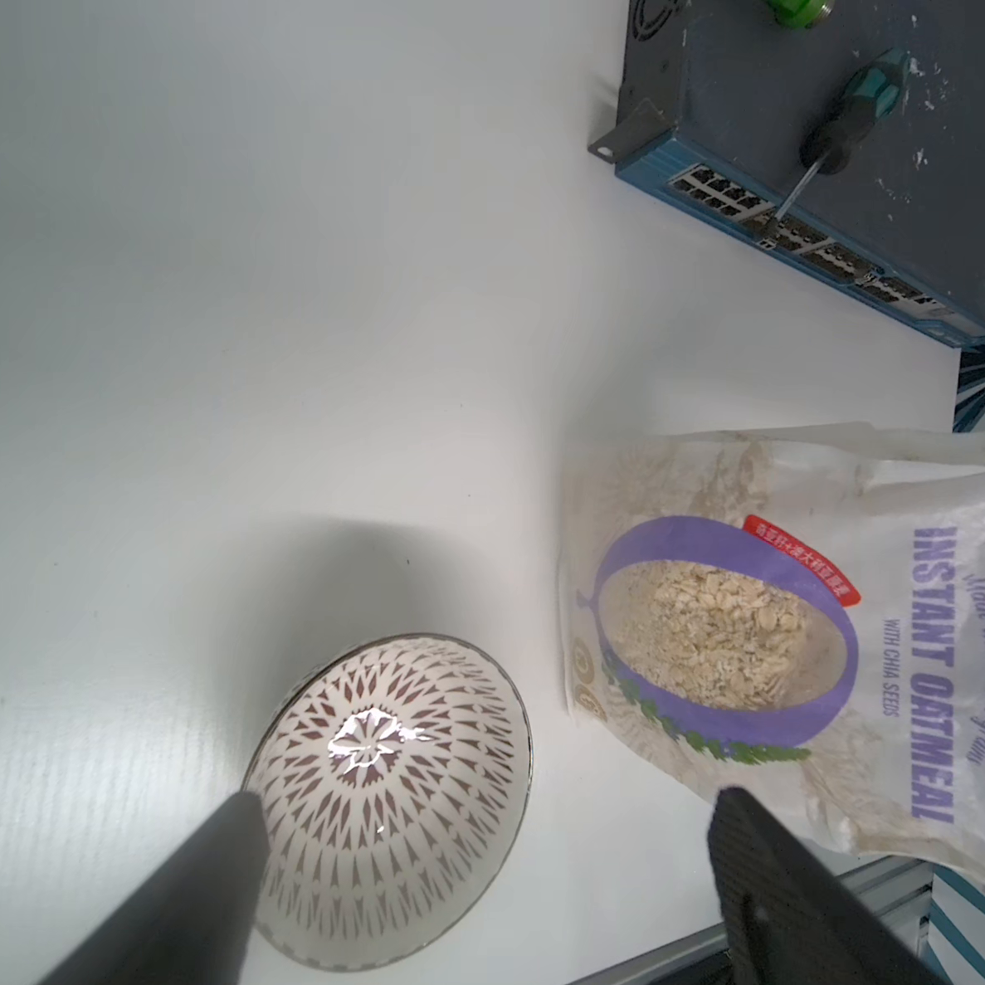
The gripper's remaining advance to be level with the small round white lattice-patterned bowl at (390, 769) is 4.2 inches.
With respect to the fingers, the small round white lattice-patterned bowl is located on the left.
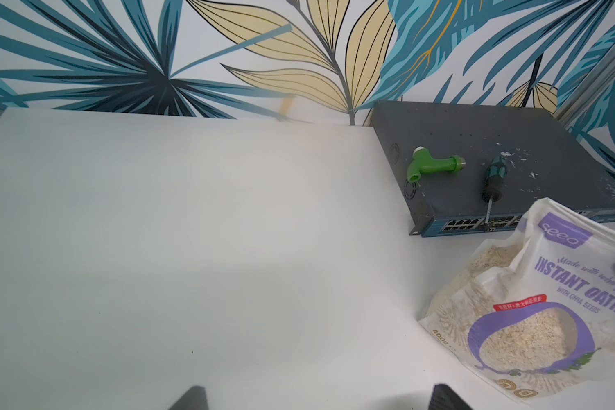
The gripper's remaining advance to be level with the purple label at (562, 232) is 5.2 inches.
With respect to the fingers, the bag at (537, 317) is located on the right.
